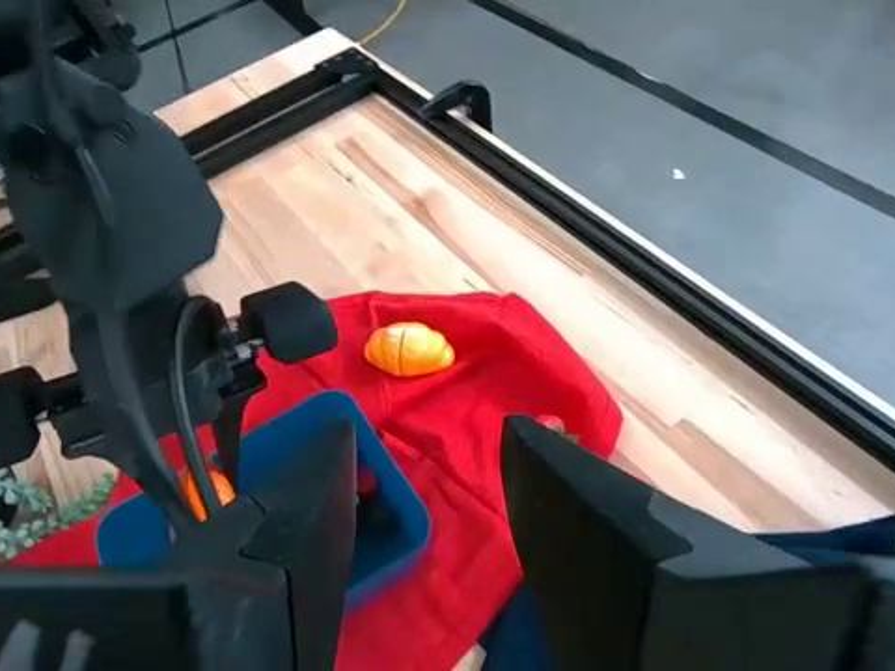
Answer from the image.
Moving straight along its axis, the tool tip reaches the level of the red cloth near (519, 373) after 33.4 cm.
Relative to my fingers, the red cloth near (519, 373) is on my right.
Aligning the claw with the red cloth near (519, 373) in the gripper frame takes 9.7 cm to the right and 13.6 cm down.
